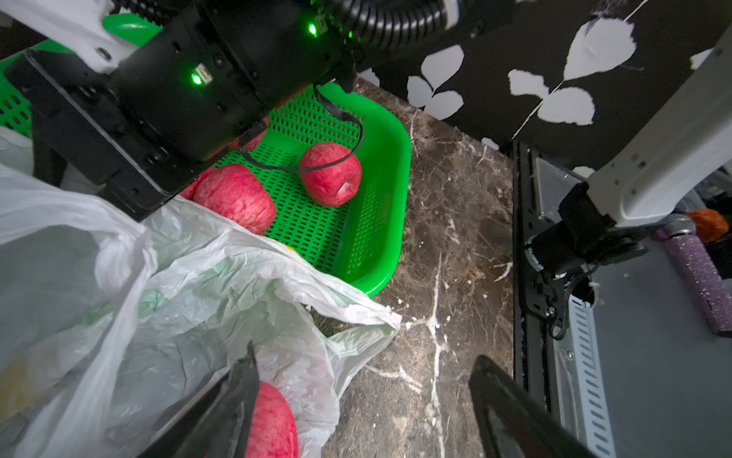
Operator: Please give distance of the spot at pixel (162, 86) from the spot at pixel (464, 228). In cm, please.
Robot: 40.3 cm.
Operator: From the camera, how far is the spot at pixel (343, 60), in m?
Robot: 0.129 m.
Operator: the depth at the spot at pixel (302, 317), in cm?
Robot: 19.5 cm.
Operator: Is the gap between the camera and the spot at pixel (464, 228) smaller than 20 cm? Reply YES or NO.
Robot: NO.
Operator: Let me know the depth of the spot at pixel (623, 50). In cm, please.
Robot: 44.8 cm.
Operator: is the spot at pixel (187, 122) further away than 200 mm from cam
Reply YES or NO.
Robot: NO.
